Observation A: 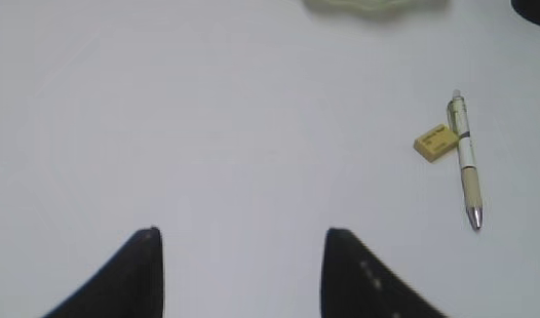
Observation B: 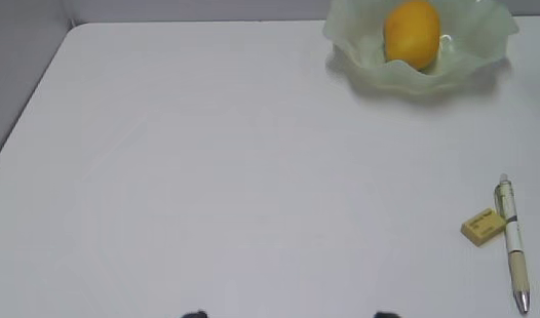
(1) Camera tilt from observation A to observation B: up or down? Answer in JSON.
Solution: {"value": "up"}
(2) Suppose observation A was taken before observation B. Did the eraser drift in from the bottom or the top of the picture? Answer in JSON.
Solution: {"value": "the top"}
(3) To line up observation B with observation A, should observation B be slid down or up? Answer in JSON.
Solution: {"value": "up"}
